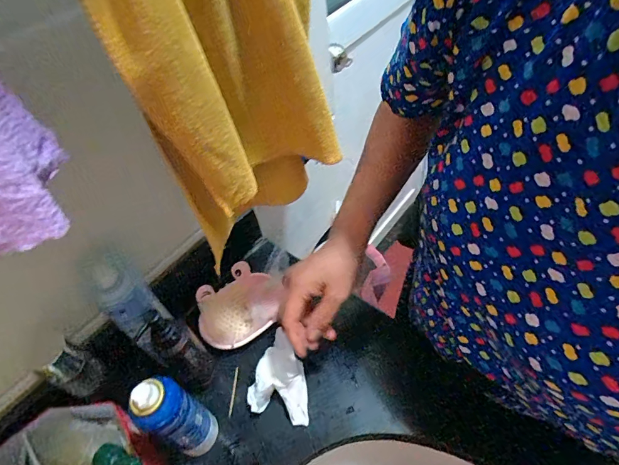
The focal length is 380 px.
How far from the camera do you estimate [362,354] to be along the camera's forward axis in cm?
51.9

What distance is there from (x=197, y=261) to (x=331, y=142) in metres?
0.315

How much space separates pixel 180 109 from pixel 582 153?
238 millimetres

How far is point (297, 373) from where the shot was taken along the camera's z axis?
48.5 centimetres

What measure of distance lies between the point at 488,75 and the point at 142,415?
39.1 centimetres

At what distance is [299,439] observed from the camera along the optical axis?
18.18 inches

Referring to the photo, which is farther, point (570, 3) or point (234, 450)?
point (234, 450)

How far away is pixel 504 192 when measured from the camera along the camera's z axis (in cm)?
24.9

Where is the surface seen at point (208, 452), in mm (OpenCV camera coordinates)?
(-122, 264, 462)

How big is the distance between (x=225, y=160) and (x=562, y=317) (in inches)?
10.17

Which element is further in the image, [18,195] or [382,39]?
[382,39]

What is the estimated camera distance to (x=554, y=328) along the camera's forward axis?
25.0 cm

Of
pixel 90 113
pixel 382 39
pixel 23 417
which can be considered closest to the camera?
pixel 23 417

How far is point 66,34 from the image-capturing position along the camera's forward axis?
35.7cm

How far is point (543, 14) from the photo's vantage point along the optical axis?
0.205 metres

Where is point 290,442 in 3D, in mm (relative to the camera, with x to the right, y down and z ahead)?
(-22, 251, 461)

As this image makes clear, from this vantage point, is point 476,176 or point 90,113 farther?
point 90,113

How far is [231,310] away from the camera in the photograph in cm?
56.1

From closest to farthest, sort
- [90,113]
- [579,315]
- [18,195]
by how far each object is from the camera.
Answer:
[18,195], [579,315], [90,113]

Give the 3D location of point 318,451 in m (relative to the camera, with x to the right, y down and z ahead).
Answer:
(0.011, 0.259, 0.454)

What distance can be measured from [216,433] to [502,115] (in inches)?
18.02

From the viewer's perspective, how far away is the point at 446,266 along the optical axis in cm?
31.6

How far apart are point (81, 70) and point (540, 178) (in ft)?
1.483
